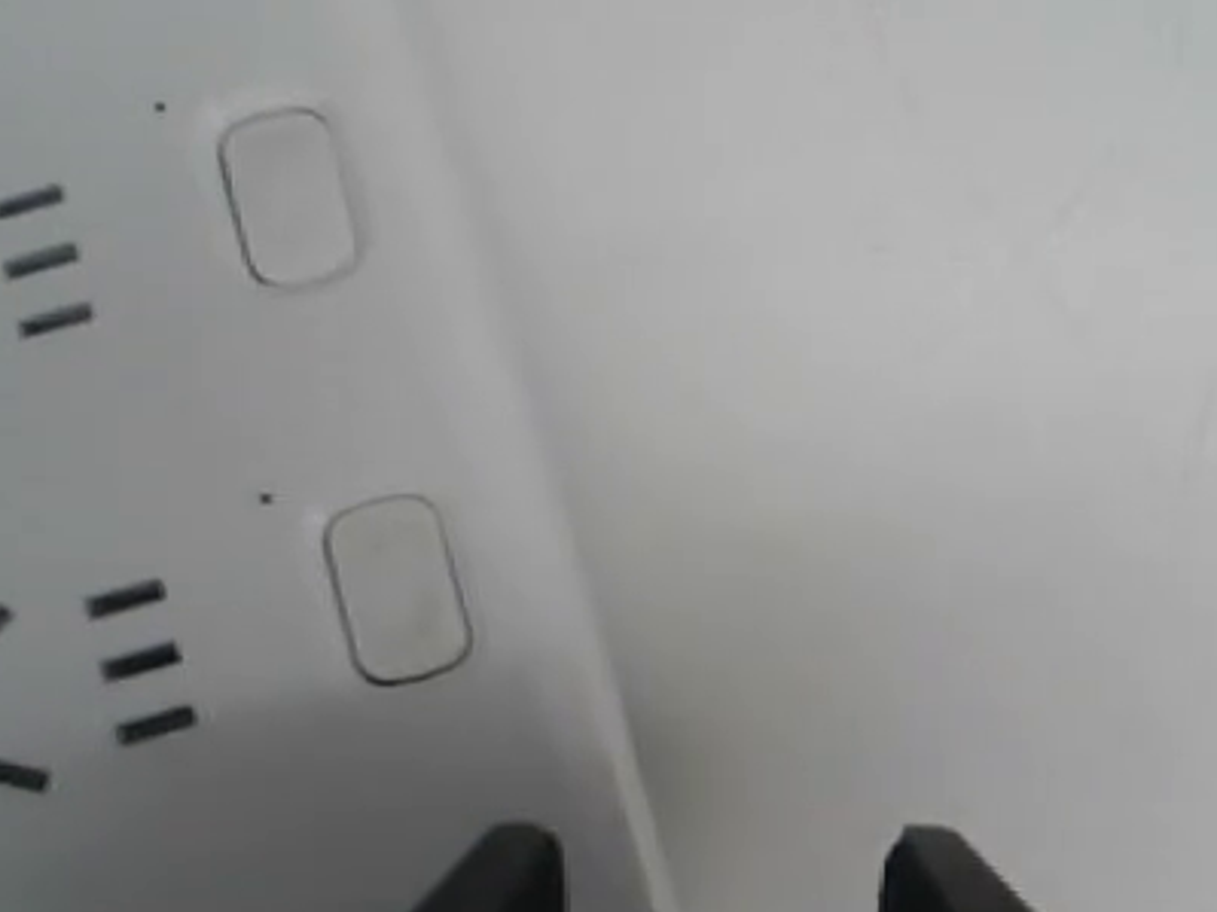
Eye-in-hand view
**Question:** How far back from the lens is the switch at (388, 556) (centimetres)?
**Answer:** Approximately 15 centimetres.

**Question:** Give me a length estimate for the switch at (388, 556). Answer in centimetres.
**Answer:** Approximately 2 centimetres.

